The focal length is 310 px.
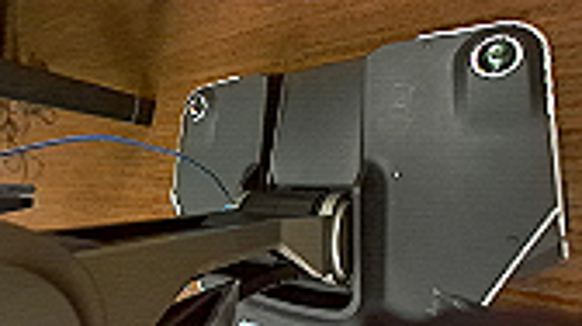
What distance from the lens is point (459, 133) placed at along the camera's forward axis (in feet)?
1.361

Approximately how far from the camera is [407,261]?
41.4 centimetres

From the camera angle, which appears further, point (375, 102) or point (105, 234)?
point (375, 102)

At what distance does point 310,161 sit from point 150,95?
0.713m

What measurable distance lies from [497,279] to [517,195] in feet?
0.332

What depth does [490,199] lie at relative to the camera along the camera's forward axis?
386 millimetres

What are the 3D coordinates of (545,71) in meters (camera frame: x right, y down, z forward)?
(0.310, -0.111, 0.379)

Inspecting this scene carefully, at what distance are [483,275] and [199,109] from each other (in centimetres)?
57.4

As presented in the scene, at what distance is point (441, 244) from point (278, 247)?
218mm

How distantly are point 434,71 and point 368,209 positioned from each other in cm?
21.7

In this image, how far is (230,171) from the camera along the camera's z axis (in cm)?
60.5

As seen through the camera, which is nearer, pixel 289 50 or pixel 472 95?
pixel 472 95

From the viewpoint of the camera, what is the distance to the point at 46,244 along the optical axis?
13.9 cm

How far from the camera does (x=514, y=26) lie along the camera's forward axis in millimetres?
399

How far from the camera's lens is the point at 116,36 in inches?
45.30

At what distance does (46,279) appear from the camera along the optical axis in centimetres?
13.0

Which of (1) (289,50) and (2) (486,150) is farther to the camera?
(1) (289,50)

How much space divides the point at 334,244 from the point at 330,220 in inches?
1.19

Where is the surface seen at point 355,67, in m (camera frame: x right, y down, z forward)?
(0.115, -0.170, 0.559)

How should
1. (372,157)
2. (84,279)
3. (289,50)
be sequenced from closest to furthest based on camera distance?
(84,279)
(372,157)
(289,50)

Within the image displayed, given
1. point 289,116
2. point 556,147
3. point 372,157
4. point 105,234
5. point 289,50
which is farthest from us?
point 289,50

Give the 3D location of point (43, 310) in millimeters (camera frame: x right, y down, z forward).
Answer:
(-105, 63, 132)

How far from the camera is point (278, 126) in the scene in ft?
2.000
